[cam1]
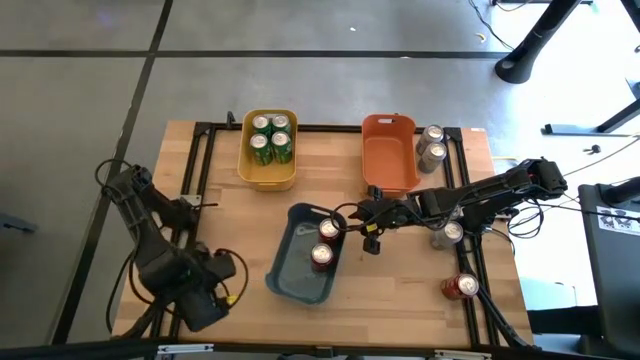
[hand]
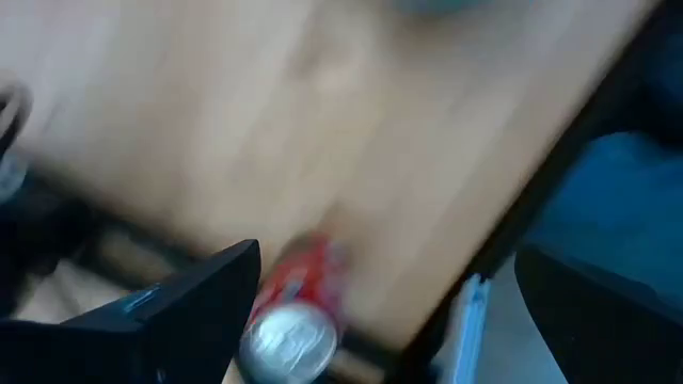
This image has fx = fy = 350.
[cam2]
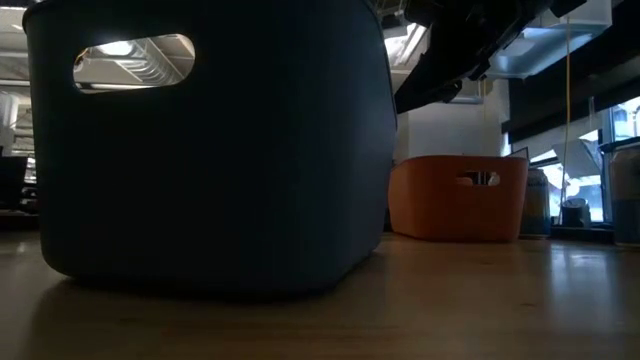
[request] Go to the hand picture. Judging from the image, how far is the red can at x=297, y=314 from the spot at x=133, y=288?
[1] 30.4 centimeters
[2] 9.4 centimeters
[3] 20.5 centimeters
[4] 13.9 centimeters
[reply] [3] 20.5 centimeters
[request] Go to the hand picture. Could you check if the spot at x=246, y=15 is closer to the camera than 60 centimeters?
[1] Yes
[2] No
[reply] [1] Yes
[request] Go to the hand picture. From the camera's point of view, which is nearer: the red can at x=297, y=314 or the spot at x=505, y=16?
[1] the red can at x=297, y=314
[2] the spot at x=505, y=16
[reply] [1] the red can at x=297, y=314
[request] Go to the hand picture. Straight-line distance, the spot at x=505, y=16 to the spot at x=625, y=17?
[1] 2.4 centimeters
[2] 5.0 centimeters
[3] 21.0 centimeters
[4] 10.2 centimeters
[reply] [4] 10.2 centimeters
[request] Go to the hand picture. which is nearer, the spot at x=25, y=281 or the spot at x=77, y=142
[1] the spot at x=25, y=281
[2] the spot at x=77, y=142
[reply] [1] the spot at x=25, y=281
